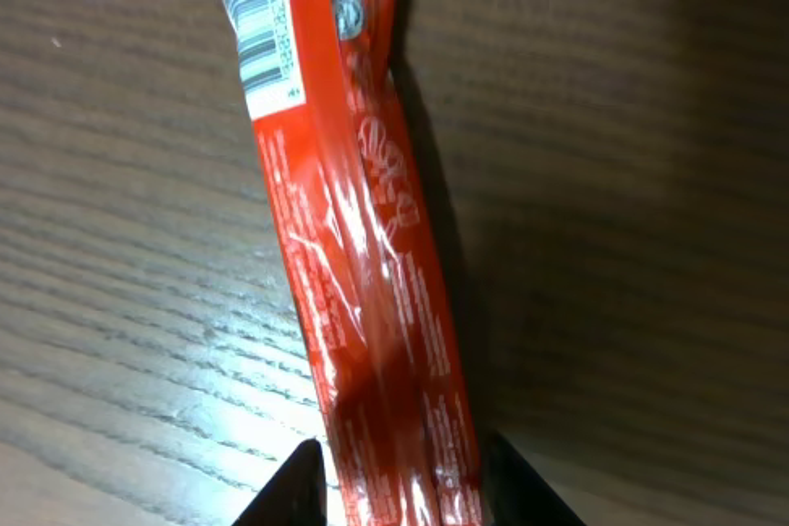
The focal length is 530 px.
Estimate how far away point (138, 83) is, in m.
0.102
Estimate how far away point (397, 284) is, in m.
0.091
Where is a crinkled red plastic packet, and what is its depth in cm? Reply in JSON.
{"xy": [358, 251], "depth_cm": 9.0}
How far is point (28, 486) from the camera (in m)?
0.124
